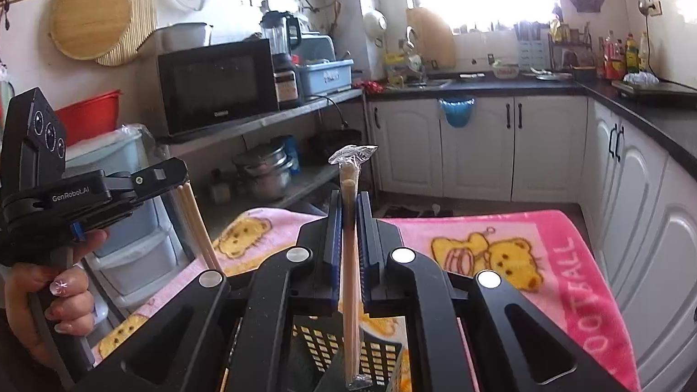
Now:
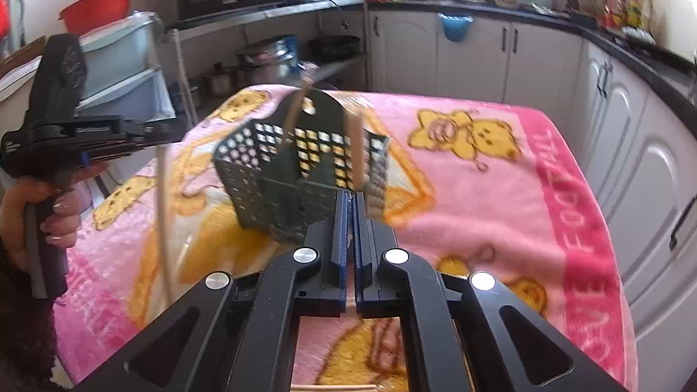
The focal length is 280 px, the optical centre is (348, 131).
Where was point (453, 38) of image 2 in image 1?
[457, 123]
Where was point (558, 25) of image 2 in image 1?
[561, 90]
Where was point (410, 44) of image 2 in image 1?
[413, 134]
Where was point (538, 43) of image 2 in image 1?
[543, 113]
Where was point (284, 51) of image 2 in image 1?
[284, 159]
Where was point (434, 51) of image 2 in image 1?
[438, 139]
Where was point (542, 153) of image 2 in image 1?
[565, 271]
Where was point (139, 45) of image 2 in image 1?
[131, 158]
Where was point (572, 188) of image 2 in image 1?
[596, 310]
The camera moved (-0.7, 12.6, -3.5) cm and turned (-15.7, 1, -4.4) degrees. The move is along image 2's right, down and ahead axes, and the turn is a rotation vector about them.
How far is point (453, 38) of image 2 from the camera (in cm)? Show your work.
In image 1: (457, 123)
Lens distortion: too large to triangulate
Depth ≈ 133.0 cm
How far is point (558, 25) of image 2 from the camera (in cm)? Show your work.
In image 1: (561, 90)
Lens distortion: too large to triangulate
Depth ≈ 102.3 cm
